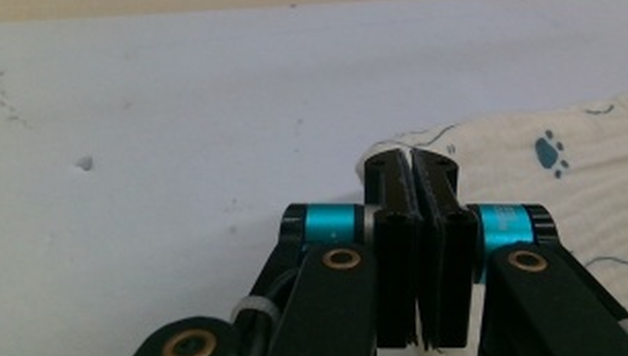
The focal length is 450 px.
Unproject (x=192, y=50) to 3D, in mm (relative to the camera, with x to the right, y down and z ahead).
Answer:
(-58, -62, 222)

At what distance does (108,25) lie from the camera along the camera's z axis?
0.737 feet

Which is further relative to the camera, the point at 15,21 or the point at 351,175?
the point at 15,21

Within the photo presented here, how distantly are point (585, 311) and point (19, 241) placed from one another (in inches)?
6.18

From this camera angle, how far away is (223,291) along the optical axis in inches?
5.81

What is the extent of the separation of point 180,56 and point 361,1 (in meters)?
0.128

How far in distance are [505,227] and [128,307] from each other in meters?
0.113

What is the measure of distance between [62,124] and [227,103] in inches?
2.47

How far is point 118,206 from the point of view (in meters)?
0.162

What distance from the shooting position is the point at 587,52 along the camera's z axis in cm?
29.4

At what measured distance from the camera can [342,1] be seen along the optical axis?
0.917 feet

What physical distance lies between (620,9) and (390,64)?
0.265 m

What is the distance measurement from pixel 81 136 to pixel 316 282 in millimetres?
147

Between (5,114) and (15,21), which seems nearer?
(5,114)

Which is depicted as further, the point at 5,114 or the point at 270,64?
the point at 270,64

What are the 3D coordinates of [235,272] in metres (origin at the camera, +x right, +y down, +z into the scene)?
(-0.025, 0.031, 0.152)

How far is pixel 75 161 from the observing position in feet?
0.562

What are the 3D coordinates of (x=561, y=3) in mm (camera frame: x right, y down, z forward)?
(202, -143, 341)

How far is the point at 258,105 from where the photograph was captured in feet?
0.673

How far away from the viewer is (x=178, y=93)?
202mm

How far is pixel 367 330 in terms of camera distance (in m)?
0.056

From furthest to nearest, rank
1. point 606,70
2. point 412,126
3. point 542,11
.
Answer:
1. point 542,11
2. point 606,70
3. point 412,126

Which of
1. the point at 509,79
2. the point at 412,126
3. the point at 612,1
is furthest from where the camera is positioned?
the point at 612,1
